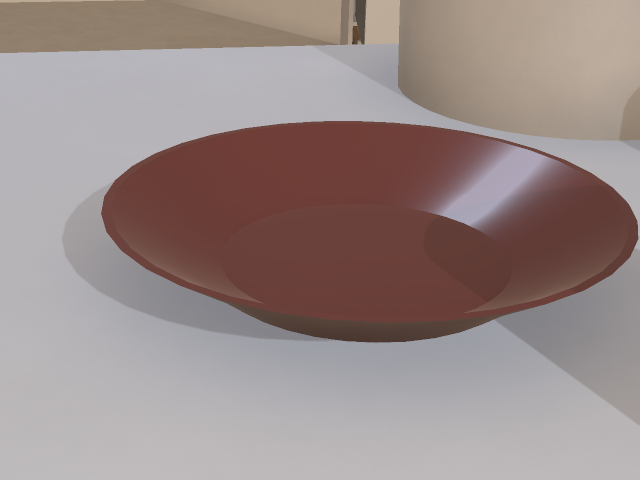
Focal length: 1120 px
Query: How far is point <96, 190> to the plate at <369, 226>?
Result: 10.8 centimetres
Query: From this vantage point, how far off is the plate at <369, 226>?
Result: 38.5 centimetres
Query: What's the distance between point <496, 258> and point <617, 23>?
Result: 15.9 centimetres
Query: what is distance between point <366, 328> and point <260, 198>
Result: 11.4 centimetres
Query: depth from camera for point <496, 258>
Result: 36.2 centimetres
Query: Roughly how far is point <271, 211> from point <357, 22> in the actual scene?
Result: 111.5 centimetres
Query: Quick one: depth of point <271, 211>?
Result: 39.3 centimetres
